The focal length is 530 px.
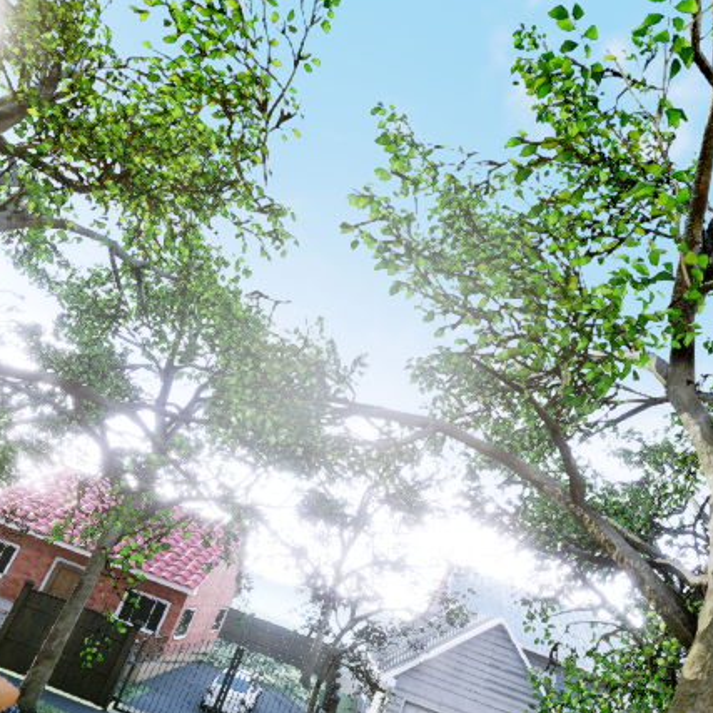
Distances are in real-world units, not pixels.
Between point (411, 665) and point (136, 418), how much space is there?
13.6 metres

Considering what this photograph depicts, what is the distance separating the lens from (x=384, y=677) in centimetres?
1708

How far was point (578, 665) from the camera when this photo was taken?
2393 centimetres

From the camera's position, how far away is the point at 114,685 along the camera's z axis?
51.2 feet

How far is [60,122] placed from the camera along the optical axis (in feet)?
25.3

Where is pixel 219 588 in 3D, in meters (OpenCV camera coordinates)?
(-7.09, 12.20, 26.68)

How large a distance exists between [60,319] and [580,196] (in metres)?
13.6

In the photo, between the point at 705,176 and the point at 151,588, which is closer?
the point at 705,176

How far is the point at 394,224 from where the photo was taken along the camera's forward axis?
15.4 ft

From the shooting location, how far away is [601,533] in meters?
6.31

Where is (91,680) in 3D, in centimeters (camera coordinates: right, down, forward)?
(-819, 1007, 1560)

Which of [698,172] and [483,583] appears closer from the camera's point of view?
[698,172]

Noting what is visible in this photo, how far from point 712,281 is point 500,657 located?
51.6 feet

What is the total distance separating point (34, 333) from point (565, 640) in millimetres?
27144

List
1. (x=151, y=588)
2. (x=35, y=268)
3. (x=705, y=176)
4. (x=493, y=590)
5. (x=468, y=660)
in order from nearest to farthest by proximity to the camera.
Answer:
(x=705, y=176)
(x=468, y=660)
(x=35, y=268)
(x=151, y=588)
(x=493, y=590)

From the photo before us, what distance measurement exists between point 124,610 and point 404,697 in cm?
1228

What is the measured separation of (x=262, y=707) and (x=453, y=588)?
1161cm

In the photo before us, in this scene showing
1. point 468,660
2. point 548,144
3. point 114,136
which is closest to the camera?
point 548,144

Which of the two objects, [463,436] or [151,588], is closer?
[463,436]

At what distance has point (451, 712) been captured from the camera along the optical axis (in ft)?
55.3

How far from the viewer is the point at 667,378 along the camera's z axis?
744 cm

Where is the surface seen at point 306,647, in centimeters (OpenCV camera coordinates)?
(-356, 2098, 3604)

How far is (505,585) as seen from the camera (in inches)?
1195
